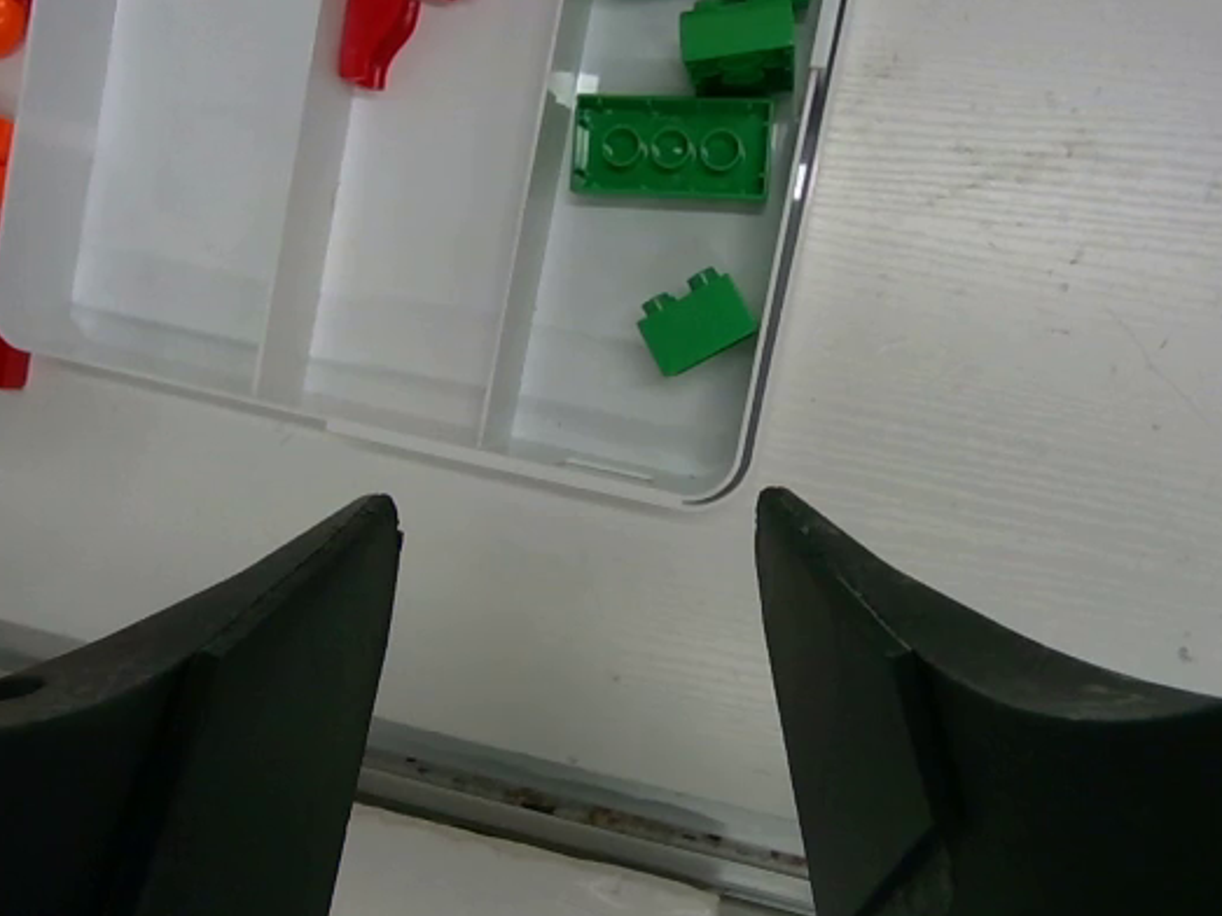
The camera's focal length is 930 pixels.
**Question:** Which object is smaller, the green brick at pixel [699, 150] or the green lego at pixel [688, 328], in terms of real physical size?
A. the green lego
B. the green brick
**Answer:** A.

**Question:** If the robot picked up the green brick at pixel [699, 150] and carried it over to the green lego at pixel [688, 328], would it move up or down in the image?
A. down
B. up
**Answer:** A.

